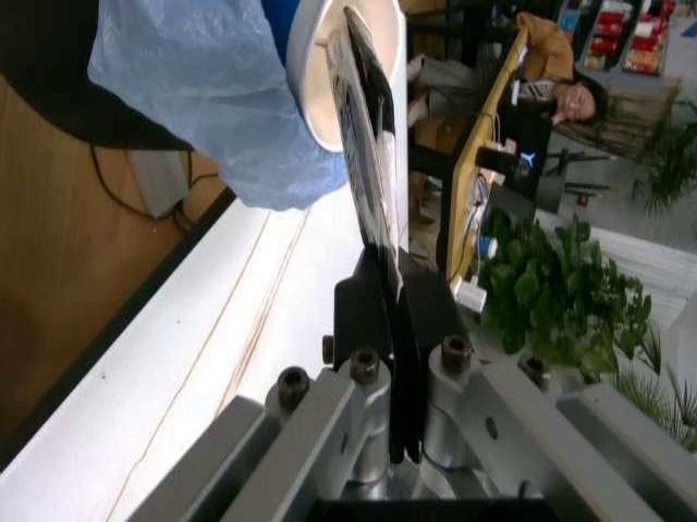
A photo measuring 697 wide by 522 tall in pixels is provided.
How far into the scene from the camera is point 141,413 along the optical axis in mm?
379

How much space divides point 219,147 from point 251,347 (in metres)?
0.33

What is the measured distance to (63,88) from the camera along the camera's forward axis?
24.9cm

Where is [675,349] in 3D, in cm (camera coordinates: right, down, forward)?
(226.2, 44.3, 237.8)

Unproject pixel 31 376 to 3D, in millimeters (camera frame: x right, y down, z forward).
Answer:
(-851, 231, 943)

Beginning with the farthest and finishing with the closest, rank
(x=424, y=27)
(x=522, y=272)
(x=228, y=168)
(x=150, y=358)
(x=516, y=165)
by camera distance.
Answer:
(x=522, y=272) → (x=424, y=27) → (x=516, y=165) → (x=150, y=358) → (x=228, y=168)

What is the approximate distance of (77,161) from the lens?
906 millimetres

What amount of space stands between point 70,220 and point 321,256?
759 mm

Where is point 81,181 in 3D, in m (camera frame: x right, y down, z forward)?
(-0.699, -0.164, 0.922)

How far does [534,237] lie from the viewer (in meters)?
2.64

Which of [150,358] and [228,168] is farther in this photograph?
[150,358]

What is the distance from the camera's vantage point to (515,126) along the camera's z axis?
1601 millimetres

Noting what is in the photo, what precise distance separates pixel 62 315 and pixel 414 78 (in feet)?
6.28

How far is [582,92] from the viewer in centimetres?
185.2

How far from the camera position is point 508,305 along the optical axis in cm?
260.1

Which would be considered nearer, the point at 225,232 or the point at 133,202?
the point at 225,232

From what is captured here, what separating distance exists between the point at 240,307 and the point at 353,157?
1.219 ft

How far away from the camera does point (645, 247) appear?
2.50 metres

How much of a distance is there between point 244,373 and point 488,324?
2.71 meters

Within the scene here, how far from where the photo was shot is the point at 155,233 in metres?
1.14

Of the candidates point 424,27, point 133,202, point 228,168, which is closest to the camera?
point 228,168

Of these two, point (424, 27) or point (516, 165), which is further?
point (424, 27)

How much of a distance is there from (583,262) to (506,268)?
1.867ft
